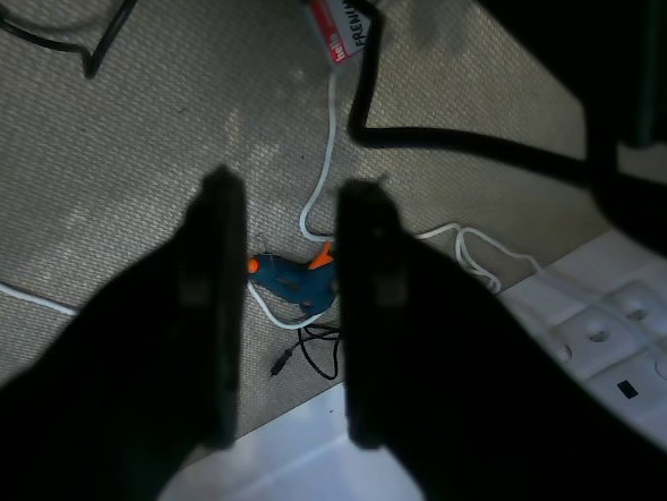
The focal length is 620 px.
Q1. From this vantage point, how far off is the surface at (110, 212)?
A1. 62.9 cm, roughly.

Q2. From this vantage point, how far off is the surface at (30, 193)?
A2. 58.4 cm, roughly.

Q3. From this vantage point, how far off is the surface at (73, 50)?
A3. 52.1 cm, roughly.

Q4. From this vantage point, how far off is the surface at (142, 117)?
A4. 57.6 cm, roughly.

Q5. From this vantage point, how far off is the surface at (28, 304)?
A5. 64.7 cm, roughly.

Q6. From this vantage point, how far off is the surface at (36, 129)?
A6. 54.8 cm, roughly.

